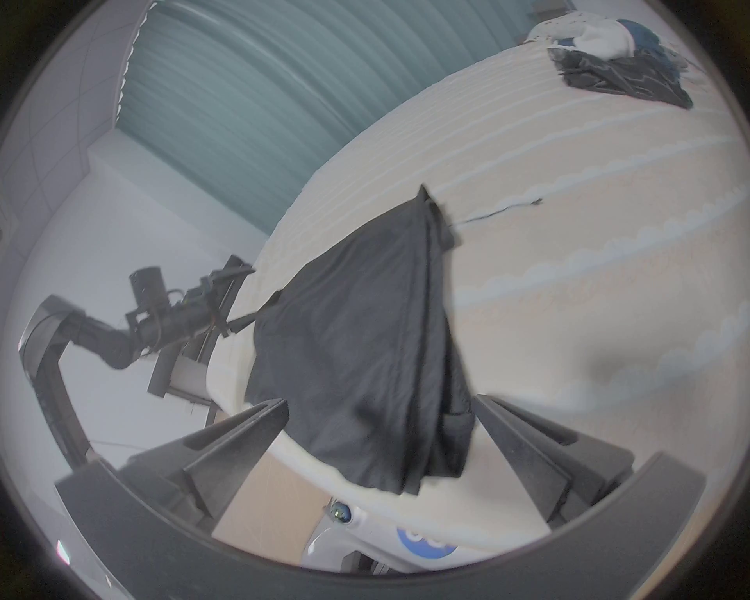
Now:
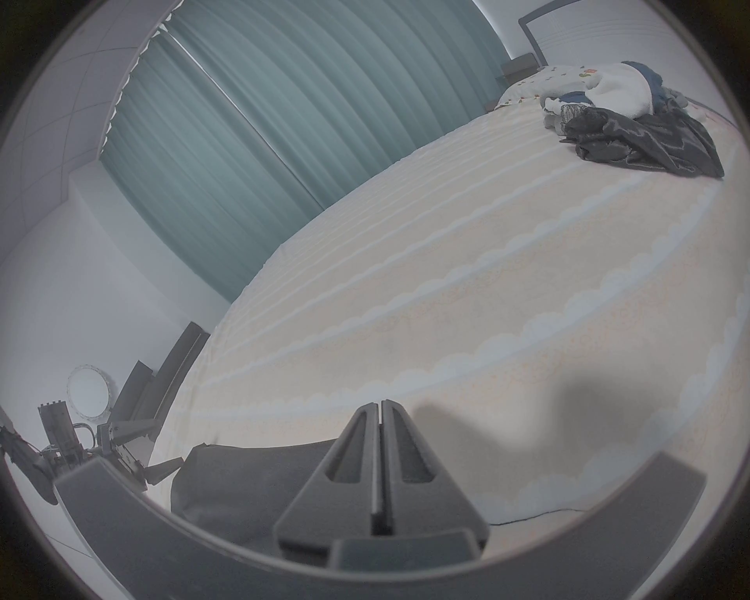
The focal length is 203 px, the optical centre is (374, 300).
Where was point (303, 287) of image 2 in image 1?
[357, 180]
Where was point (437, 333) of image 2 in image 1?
[454, 167]
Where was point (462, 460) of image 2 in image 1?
[466, 201]
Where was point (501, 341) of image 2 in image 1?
[486, 162]
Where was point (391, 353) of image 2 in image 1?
[429, 181]
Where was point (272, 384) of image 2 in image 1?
[345, 228]
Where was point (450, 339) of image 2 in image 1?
[461, 168]
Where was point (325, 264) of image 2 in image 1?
[374, 163]
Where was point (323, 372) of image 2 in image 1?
[386, 204]
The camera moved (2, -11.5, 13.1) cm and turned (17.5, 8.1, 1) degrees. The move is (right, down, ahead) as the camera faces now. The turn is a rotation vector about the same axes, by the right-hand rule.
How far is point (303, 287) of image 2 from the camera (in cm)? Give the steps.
In image 1: (357, 180)
Lens distortion: too large to triangulate
Depth ≈ 36.2 cm
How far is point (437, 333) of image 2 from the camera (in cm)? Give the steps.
In image 1: (454, 167)
Lens distortion: too large to triangulate
Depth ≈ 13.5 cm
